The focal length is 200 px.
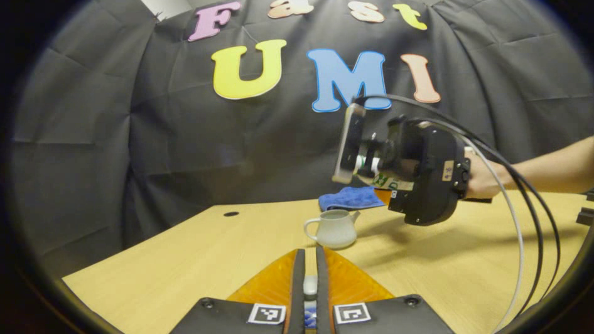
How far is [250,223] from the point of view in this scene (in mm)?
573

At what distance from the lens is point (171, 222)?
0.795 m

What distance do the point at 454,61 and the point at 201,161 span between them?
137.6cm

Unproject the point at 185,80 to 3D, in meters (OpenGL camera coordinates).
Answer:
(-0.499, 0.423, -0.720)

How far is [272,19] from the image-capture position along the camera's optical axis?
724 mm

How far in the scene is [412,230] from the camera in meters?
0.368

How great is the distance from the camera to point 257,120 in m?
0.762

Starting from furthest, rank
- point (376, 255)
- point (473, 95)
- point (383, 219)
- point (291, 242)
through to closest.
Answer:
point (473, 95)
point (383, 219)
point (291, 242)
point (376, 255)

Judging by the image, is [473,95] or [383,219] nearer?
[383,219]

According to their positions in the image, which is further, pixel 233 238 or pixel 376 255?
pixel 233 238

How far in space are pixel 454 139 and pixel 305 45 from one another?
2.640 feet

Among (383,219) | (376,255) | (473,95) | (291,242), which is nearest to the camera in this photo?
(376,255)

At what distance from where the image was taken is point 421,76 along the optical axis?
74.3cm

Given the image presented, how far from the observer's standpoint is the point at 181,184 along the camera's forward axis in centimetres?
77.9

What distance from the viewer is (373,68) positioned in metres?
0.743

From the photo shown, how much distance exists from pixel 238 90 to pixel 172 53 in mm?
495

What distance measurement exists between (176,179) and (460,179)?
931mm

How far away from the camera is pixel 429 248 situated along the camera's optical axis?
0.274 metres

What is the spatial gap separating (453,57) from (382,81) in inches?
21.02

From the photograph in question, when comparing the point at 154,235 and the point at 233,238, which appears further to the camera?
the point at 154,235

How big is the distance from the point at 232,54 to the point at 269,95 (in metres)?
0.298

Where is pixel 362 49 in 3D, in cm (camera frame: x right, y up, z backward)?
(28.3, 59.4, -73.1)

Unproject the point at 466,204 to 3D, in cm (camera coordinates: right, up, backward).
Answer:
(48.4, -12.8, -42.4)
